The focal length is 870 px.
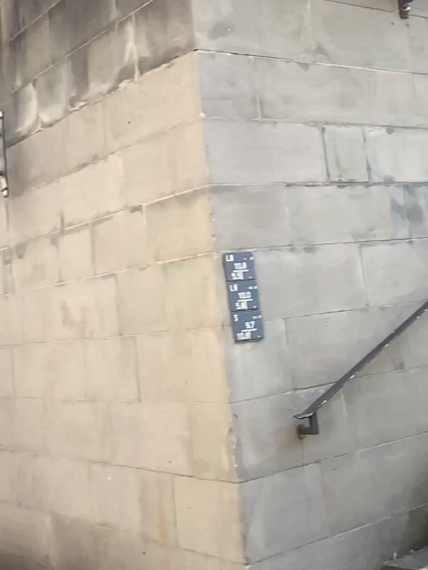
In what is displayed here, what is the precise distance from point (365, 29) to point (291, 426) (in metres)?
1.92

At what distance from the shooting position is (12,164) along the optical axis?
16.3 ft

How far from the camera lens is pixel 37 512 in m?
4.86

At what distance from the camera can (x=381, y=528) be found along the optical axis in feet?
12.3

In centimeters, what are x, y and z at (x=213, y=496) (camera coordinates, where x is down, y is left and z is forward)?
(81, 0, 343)

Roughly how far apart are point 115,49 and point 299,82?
87cm

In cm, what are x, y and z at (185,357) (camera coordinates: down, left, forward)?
(29, 12, 359)

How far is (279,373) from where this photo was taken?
3.54 meters

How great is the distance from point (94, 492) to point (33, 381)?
844 millimetres

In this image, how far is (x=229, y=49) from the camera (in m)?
3.60

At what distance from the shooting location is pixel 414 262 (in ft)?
13.4

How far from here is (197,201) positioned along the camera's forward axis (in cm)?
351

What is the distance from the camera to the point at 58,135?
450 centimetres

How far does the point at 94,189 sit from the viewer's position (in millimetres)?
4176

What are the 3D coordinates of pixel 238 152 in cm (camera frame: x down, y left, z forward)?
(-54, -10, 355)

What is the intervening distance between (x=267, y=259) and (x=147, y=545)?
53.8 inches
